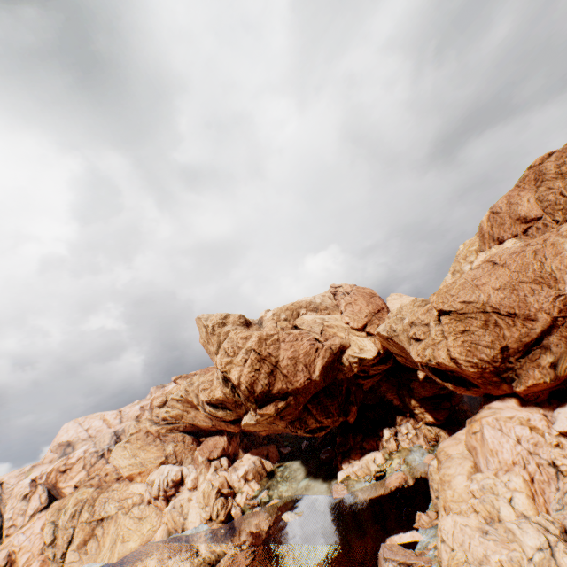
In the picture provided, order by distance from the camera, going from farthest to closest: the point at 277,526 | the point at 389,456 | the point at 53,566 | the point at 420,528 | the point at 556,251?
1. the point at 53,566
2. the point at 389,456
3. the point at 277,526
4. the point at 420,528
5. the point at 556,251

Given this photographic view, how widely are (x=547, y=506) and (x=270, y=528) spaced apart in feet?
143

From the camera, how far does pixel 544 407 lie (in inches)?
1220

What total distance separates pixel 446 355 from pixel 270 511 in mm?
50636

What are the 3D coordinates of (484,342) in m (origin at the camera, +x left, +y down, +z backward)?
(-22.69, 6.66, -32.06)

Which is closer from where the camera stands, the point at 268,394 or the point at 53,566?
the point at 268,394

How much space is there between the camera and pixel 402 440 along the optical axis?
62.4 meters

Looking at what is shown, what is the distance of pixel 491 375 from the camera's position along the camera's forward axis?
3253cm

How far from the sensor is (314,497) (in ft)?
189

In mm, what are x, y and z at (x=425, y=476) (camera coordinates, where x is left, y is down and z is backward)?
(-24749, 33538, -49344)

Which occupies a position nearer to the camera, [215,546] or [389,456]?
[215,546]

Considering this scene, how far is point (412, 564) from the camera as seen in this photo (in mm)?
28078

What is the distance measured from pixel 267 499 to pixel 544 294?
67.5 metres

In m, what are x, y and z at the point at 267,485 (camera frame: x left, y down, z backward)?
(4.04, 49.68, -69.88)

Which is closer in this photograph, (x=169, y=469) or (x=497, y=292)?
(x=497, y=292)

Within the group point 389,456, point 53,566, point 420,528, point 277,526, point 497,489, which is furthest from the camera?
point 53,566

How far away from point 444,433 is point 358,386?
850 inches

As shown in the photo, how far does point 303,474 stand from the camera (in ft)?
227

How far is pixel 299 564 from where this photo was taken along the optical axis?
37.0 m

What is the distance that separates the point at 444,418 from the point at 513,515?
151 ft

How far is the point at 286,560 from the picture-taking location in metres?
39.0

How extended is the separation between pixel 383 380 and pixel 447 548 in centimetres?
4798

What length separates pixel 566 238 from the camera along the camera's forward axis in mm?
30797
